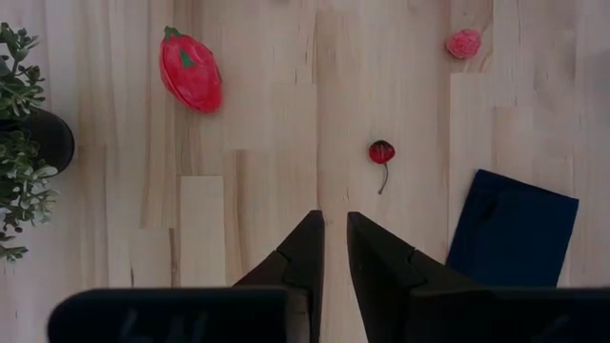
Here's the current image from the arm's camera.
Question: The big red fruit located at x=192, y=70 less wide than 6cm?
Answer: yes

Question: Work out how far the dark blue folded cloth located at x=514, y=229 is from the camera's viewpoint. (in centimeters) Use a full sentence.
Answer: The z-distance from the camera to the dark blue folded cloth located at x=514, y=229 is 31.4cm.

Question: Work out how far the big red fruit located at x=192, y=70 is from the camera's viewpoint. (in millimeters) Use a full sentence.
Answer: The depth of the big red fruit located at x=192, y=70 is 257mm.

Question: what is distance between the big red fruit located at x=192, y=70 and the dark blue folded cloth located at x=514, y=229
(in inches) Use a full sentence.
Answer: The segment joining the big red fruit located at x=192, y=70 and the dark blue folded cloth located at x=514, y=229 has a length of 13.6in.

